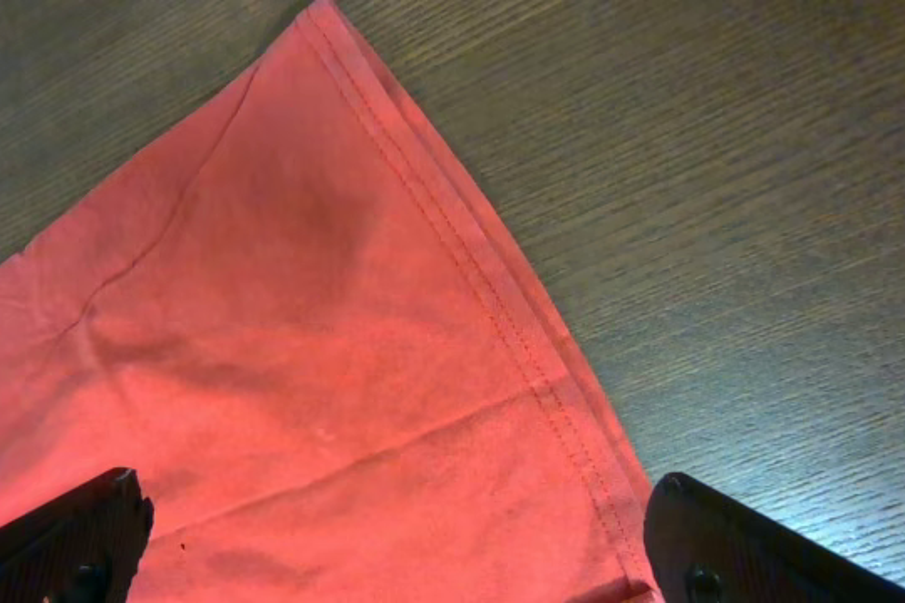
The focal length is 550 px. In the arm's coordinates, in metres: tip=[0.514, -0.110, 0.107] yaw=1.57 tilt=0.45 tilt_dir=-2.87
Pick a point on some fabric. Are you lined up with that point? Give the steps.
Fabric: pixel (272, 334)
Where the gripper would land: (435, 393)
Error right in the image ≈ -0.063 m
Error up in the image ≈ 0.021 m
Image right, in the arm's axes = (cos(yaw), sin(yaw)) = (cos(1.57), sin(1.57)) = (0.001, 1.000)
Image up, in the arm's axes = (-sin(yaw), cos(yaw)) = (-1.000, 0.001)
Move = error right × image right + error up × image up = -0.063 × (0.001, 1.000) + 0.021 × (-1.000, 0.001) = (-0.021, -0.063) m
Target = tip + move = (0.514, -0.110) + (-0.021, -0.063) = (0.493, -0.173) m
Length of the move = √((-0.021)² + (-0.063)²) = 0.066 m
Lined up (within 0.02 m)? 0.066 ≥ 0.02, so no
